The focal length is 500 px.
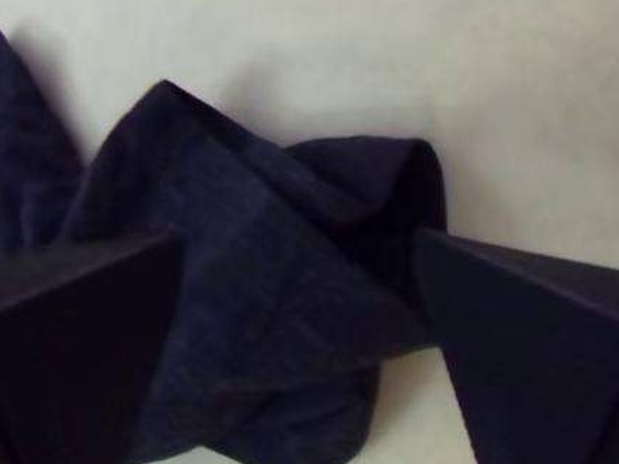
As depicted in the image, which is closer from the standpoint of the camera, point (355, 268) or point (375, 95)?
point (355, 268)

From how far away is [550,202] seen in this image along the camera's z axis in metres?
0.152

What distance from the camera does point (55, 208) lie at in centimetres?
19.9

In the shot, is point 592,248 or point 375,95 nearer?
point 592,248

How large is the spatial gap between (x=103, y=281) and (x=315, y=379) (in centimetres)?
9.0

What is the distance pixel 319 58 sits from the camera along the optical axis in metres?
0.180

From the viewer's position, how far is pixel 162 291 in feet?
0.302

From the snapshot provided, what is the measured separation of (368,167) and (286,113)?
5.7cm

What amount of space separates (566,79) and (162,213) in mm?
145

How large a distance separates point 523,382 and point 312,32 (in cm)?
15.4

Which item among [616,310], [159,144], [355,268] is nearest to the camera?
[616,310]

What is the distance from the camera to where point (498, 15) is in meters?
0.154

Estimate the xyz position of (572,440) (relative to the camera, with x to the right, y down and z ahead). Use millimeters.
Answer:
(34, 30, 56)

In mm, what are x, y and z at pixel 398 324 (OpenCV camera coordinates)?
(25, 27, 140)

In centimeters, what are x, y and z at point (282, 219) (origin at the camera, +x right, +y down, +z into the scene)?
(-0.8, -0.3, 13.9)

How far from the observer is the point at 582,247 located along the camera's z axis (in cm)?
14.8

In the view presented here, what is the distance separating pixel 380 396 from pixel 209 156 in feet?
0.346

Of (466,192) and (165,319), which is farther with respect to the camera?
(466,192)

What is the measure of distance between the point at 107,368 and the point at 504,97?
0.474 ft

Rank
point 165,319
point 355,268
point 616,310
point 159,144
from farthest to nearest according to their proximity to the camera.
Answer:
point 159,144, point 355,268, point 165,319, point 616,310

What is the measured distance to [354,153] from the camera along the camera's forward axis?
0.481ft

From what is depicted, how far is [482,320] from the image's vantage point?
8.0 centimetres

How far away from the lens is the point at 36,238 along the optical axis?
7.60 inches
